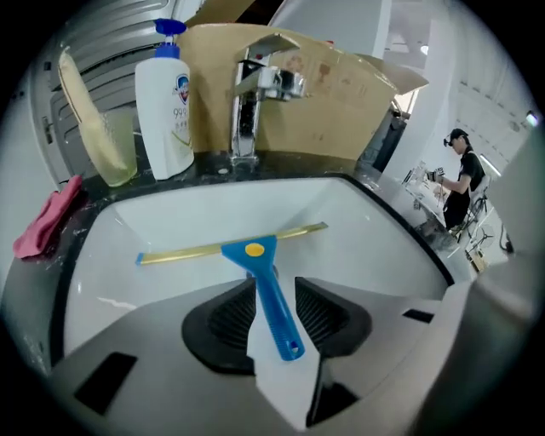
(1) Work out whether pixel (x=286, y=140) or the faucet near (x=247, y=110) is the more distant one.
Solution: Out of pixel (x=286, y=140) and the faucet near (x=247, y=110), the one further from the camera is pixel (x=286, y=140).
(2) Work out how far pixel (x=318, y=164) is from the camera's viewpoint. Answer in centimeters.
Solution: Pixel (x=318, y=164) lies at roughly 26.9 centimetres from the camera.
(3) Am I right that pixel (x=366, y=133) is closer to the camera than pixel (x=168, y=245), or not?
Solution: no
(4) Find the distance between pixel (x=336, y=121) and the camera. Answer in centimeters.
Solution: The camera sees pixel (x=336, y=121) at a depth of 25.1 centimetres.
